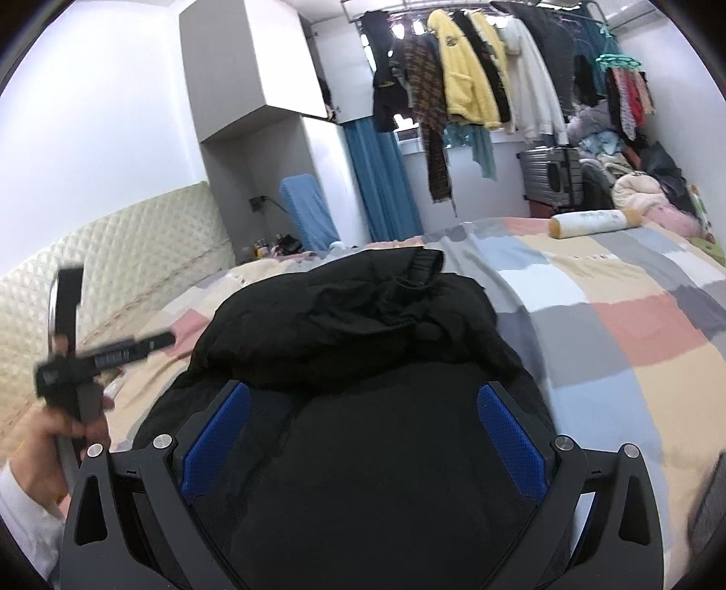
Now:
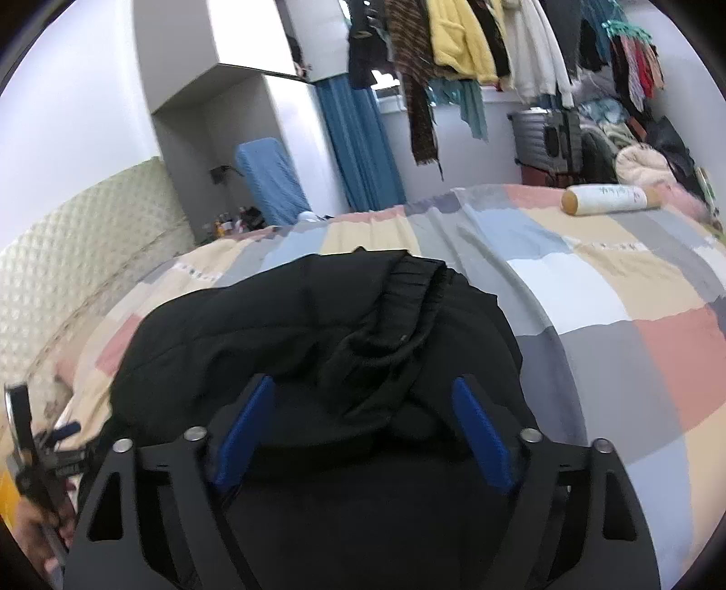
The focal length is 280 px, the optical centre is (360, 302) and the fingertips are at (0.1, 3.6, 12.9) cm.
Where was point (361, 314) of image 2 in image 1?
[400, 273]
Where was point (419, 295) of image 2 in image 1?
[430, 264]
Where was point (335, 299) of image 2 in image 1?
[388, 269]
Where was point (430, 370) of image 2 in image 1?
[436, 304]
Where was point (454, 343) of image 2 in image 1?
[450, 295]
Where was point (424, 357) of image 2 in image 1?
[433, 299]
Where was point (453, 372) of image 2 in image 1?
[449, 305]
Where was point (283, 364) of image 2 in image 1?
[358, 300]
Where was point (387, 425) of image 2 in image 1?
[414, 327]
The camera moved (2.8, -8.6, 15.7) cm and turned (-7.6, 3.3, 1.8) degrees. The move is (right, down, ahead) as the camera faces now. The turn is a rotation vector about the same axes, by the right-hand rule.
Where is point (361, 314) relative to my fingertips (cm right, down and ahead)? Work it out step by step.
Same point in image 1: (400, 273)
Lens distortion: small
With the camera's turn undone = (400, 273) rotated by (7.6, -3.3, -1.8) degrees = (383, 234)
Disparity in y = 234 − 314 = -80 px
Pixels from centre = 234 − 302 = -68 px
Depth = (focal length × move down − pixels from centre × move ahead) / disparity = (280 × (-8.6) − (-68) × 15.7) / (-80) = (-2408 − (-1067.6)) / (-80) = -1340.4 / (-80) = 16.8 cm
Right of the camera = (x − centre x) × depth / focal length = (361 − 360) × 16.8 / 280 = 0.1 cm
Down from the camera = (y − centre y) × depth / focal length = (314 − 302) × 16.8 / 280 = 0.7 cm
Offset = (right, down, depth) − fingertips = (0.1, 0.7, 16.8) − (0.1, 3.6, 12.9) = (0.0, -2.9, 3.9) cm
Between the fingers? no
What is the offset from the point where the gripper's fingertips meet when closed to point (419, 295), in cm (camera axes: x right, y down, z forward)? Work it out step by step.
Same point in image 1: (430, 264)
Lens distortion: small
With the camera's turn undone = (430, 264) rotated by (7.6, -3.3, -1.8) degrees = (413, 224)
Disparity in y = 224 − 295 = -71 px
Pixels from centre = 224 − 302 = -78 px
Depth = (focal length × move down − pixels from centre × move ahead) / disparity = (280 × (-8.6) − (-78) × 15.7) / (-71) = (-2408 − (-1224.6)) / (-71) = -1183.4 / (-71) = 16.7 cm
Right of the camera = (x − centre x) × depth / focal length = (419 − 360) × 16.7 / 280 = 3.5 cm
Down from the camera = (y − centre y) × depth / focal length = (295 − 302) × 16.7 / 280 = -0.4 cm
Offset = (right, down, depth) − fingertips = (3.5, -0.4, 16.7) − (0.1, 3.6, 12.9) = (3.4, -4.0, 3.8) cm
Between the fingers? no
